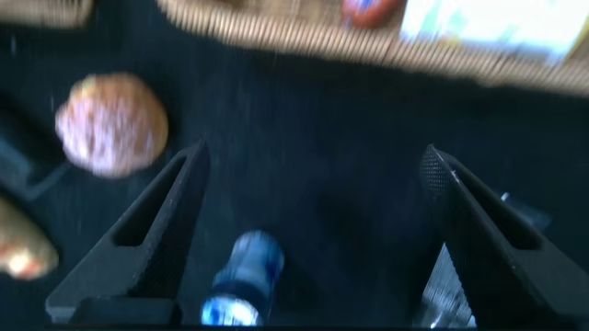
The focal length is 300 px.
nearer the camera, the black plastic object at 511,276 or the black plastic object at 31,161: The black plastic object at 511,276
